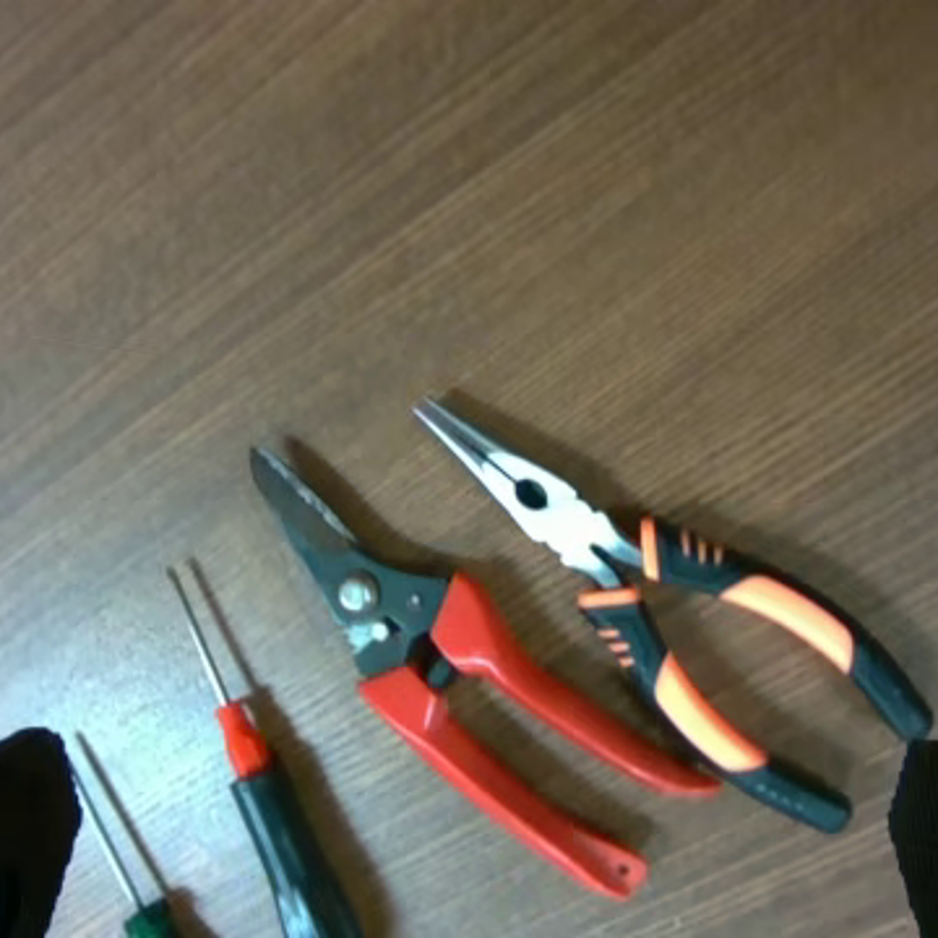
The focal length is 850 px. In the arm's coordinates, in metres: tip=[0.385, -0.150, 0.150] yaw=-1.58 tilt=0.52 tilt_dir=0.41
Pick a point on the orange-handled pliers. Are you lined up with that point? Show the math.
Orange-handled pliers: pixel (785, 611)
Going straight down, the gripper lands at: (604, 615)
Error right in the picture ≈ 0.048 m
Error up in the picture ≈ 0.003 m
Picture right, in the arm's axes = (cos(yaw), sin(yaw)) = (cos(-1.58), sin(-1.58)) = (-0.009, -1.000)
Picture up, in the arm's axes = (-sin(yaw), cos(yaw)) = (1.000, -0.009)
Move = error right × picture right + error up × picture up = 0.048 × (-0.009, -1.000) + 0.003 × (1.000, -0.009) = (0.003, -0.048) m
New position = tip + move = (0.385, -0.150) + (0.003, -0.048) = (0.388, -0.198) m
Distance to move = √(0.003² + (-0.048)²) = 0.048 m
Lined up (within 0.02 m)? 0.048 ≥ 0.02, so no
